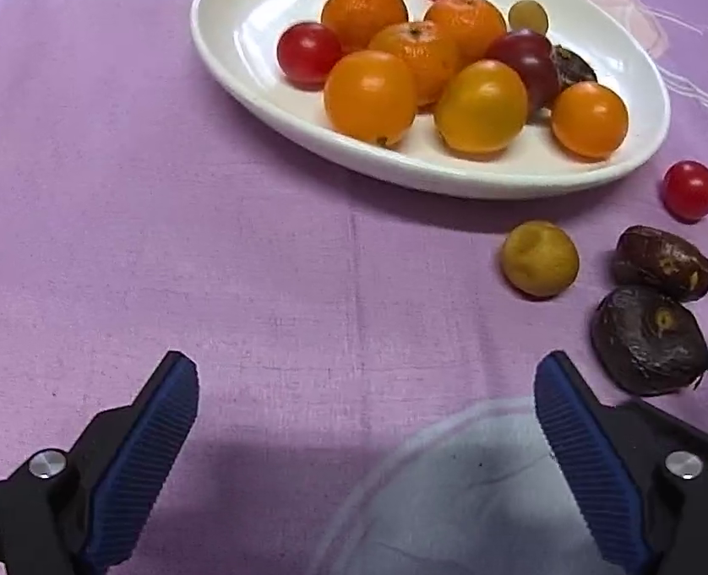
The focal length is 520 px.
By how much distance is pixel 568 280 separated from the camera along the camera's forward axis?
175mm

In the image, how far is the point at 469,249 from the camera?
0.639 feet

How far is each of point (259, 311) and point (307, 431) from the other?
0.04m

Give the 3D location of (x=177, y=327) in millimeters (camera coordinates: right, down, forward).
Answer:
(-58, 14, 164)

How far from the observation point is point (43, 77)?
0.22 m

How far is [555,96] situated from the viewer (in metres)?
0.21

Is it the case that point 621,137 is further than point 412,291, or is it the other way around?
point 621,137

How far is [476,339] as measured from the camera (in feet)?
0.57

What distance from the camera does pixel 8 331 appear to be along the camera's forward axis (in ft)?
0.50

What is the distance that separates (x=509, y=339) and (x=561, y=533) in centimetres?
7.0

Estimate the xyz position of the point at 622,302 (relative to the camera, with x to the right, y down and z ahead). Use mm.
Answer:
(95, 7, 168)

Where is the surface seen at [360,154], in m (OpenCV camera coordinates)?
(0.002, -0.044, 0.169)

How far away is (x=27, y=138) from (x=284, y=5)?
0.16 meters

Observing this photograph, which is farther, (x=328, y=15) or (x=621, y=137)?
(x=328, y=15)

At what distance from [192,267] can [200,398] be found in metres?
0.05

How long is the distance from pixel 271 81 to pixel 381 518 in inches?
7.47

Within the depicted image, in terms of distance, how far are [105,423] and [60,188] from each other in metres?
0.14

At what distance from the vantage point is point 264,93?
0.22 m

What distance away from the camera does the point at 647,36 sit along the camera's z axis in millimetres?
309

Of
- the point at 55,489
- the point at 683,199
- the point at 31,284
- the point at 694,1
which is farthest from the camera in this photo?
the point at 694,1

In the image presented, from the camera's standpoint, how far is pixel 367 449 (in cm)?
15.0

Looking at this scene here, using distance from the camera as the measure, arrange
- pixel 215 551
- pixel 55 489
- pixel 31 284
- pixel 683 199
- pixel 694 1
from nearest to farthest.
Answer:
pixel 55 489 → pixel 215 551 → pixel 31 284 → pixel 683 199 → pixel 694 1

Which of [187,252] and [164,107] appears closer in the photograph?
[187,252]
